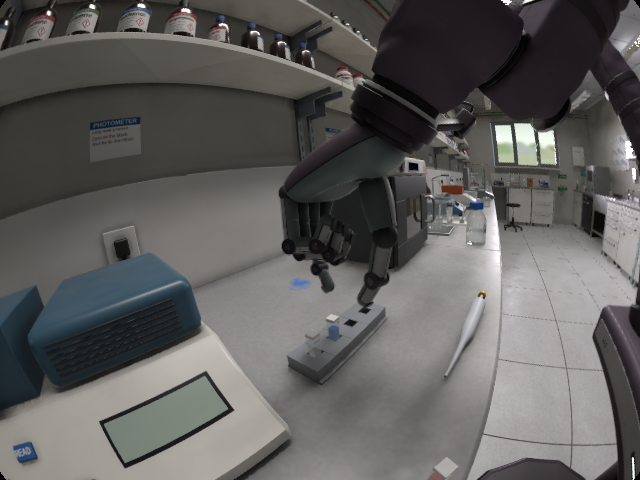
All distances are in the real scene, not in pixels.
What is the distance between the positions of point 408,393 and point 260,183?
0.670 meters

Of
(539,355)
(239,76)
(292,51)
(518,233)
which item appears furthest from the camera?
(518,233)

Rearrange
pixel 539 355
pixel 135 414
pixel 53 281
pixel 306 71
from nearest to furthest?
1. pixel 135 414
2. pixel 53 281
3. pixel 306 71
4. pixel 539 355

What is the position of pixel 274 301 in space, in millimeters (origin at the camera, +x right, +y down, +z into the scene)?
(-95, 128, 479)

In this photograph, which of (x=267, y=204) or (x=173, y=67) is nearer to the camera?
(x=173, y=67)

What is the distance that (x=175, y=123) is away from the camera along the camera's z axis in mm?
544

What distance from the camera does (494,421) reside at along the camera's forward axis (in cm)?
70.6

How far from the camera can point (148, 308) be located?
0.163m

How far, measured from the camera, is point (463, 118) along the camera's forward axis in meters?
0.174

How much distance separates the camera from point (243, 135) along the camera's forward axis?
0.728 m

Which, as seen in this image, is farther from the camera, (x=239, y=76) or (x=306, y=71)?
(x=306, y=71)

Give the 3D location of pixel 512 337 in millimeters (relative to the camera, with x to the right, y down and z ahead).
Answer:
(1411, 715, 1240)

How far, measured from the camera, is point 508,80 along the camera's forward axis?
0.292 ft

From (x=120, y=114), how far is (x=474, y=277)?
97.9 centimetres

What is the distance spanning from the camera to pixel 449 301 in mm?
388

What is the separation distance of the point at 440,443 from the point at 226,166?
808 mm

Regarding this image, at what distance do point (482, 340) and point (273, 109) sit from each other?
3.073ft

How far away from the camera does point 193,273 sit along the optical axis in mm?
567

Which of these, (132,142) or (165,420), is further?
(132,142)

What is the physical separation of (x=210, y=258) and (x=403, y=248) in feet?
1.684

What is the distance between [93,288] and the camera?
6.77 inches

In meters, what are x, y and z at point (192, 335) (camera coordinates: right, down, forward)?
(-0.127, 0.095, 0.201)

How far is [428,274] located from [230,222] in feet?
1.780
